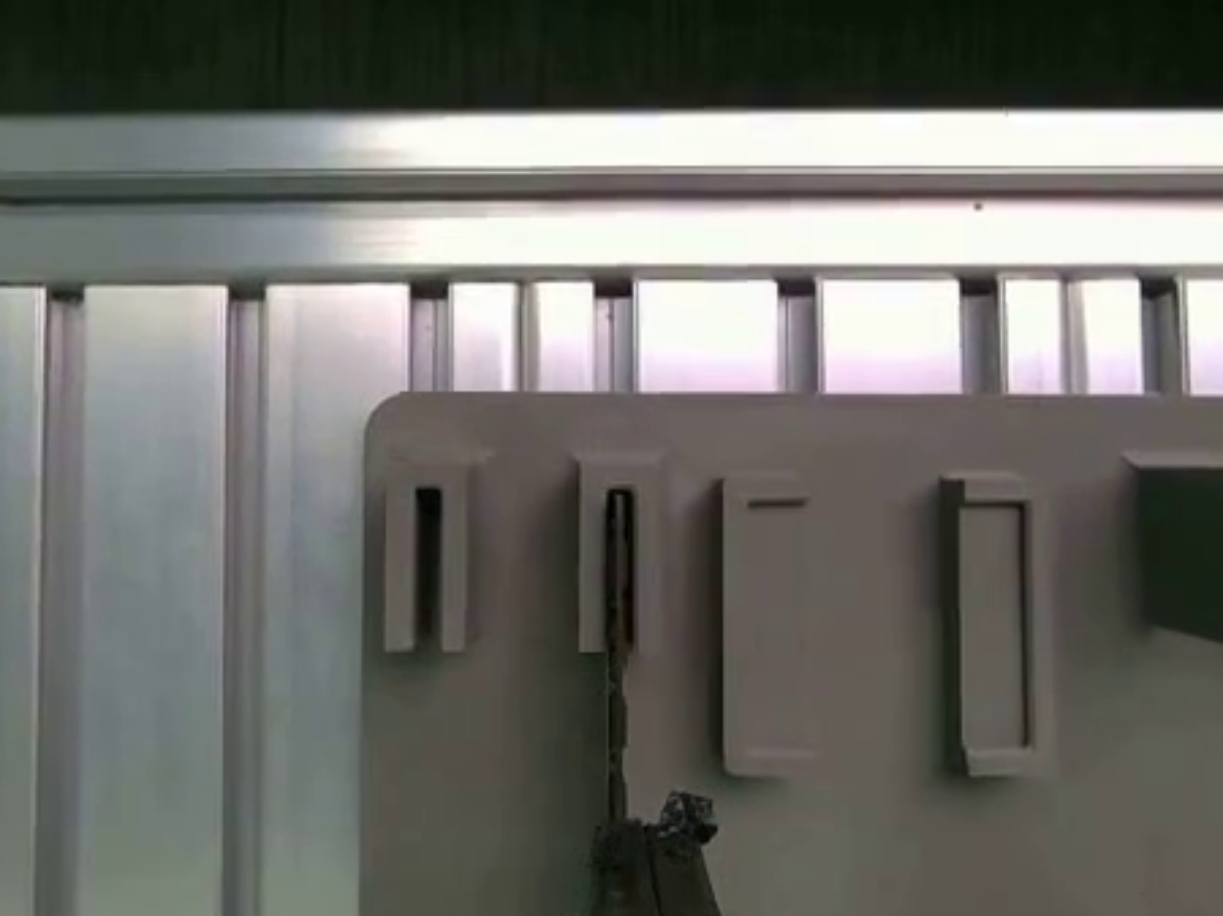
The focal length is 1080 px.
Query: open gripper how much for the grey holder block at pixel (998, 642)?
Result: 0.019 m
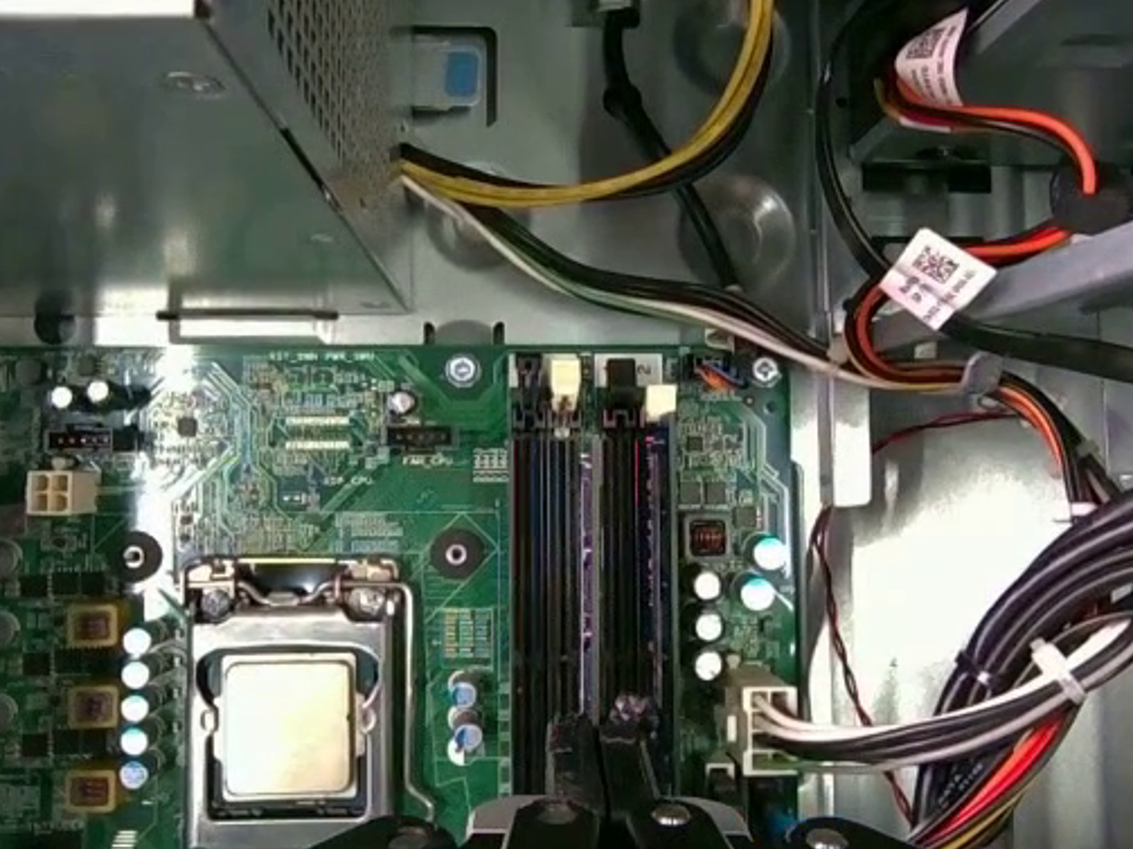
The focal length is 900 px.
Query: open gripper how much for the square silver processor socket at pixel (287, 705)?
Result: 0.030 m
